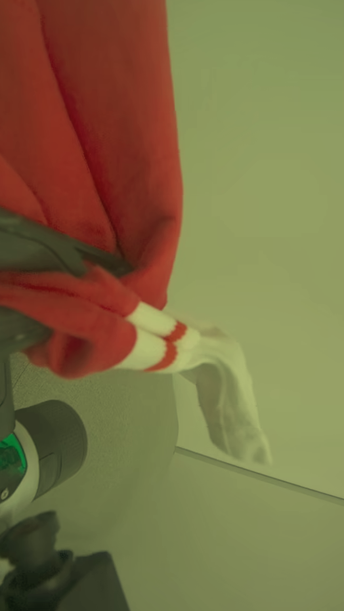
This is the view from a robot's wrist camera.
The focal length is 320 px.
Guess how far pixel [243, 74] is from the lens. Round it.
Approximately 45 cm
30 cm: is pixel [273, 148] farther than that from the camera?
Yes
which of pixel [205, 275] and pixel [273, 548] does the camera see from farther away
Pixel [273, 548]
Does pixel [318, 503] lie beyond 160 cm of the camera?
No
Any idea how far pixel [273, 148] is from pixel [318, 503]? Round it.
Approximately 104 cm
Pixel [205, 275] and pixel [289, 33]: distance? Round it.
Approximately 49 cm
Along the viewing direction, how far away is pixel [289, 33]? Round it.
Approximately 40 cm
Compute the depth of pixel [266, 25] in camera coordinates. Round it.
Approximately 40 cm
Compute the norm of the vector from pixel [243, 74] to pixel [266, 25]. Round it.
Approximately 6 cm
